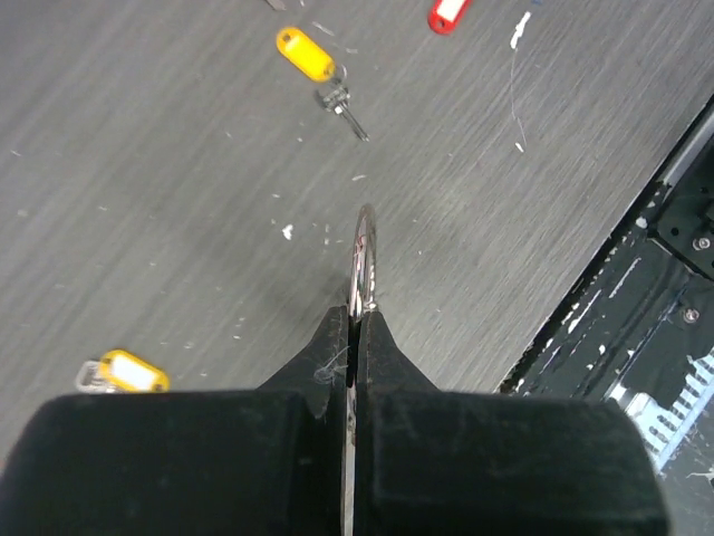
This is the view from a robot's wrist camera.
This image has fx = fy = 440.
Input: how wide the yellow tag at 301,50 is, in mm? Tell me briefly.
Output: For the yellow tag at 301,50, the width is 21 millimeters.
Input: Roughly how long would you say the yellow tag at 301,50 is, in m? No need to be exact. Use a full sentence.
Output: Measured along its longest side, the yellow tag at 301,50 is about 0.05 meters.
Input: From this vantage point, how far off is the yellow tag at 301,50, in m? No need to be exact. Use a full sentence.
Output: The distance from the camera to the yellow tag at 301,50 is 0.32 meters.
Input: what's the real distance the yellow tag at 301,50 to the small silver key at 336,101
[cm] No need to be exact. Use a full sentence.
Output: The segment joining the yellow tag at 301,50 and the small silver key at 336,101 has a length of 4 centimeters.
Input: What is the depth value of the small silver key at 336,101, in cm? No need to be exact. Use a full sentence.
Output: The camera sees the small silver key at 336,101 at a depth of 32 centimeters.
